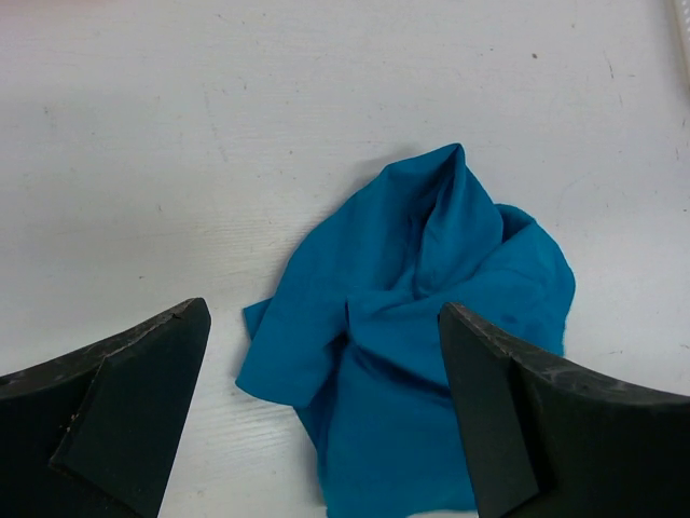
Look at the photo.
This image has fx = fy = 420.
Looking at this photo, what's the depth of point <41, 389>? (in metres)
Somewhere near 0.073m.

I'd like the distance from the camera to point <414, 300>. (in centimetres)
About 30.9cm.

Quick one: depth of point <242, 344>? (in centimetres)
32.3cm, roughly.

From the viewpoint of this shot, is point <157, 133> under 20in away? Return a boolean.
true

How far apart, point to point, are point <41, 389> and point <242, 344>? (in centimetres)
Roughly 25.4cm.

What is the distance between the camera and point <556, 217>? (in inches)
The depth is 17.1in.

